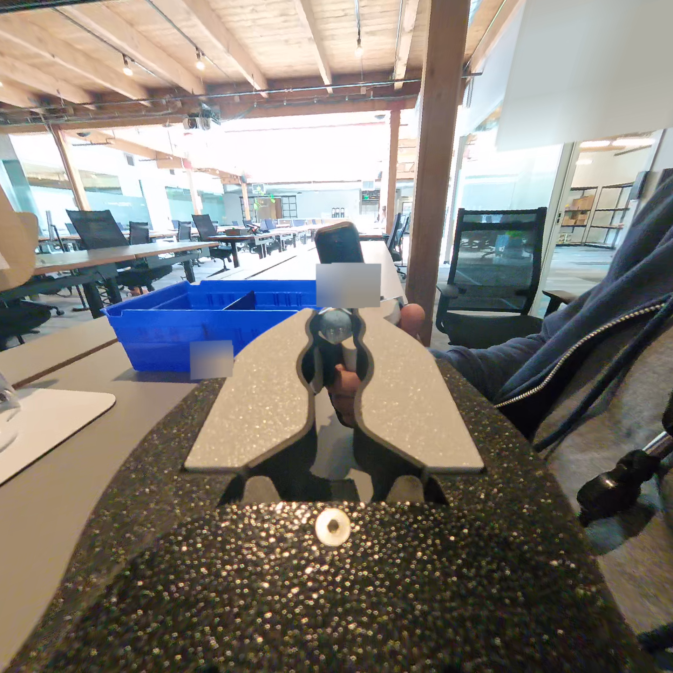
Estimate the camera's range to pixel 249,381. A rough figure will do. Tell me briefly.
Looks like 0.08 m.
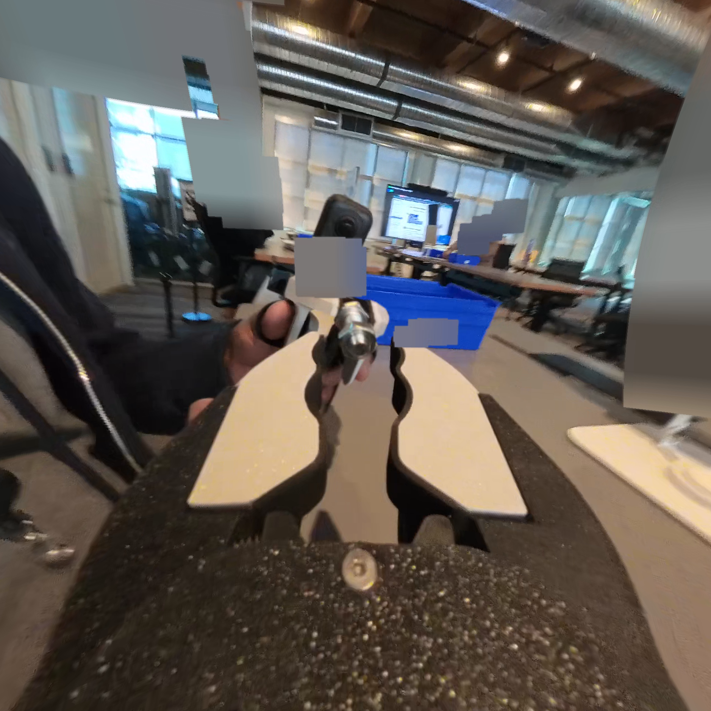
Estimate the camera's range to pixel 616,32. A rough figure will do. Tell me briefly.
Looks like 2.34 m.
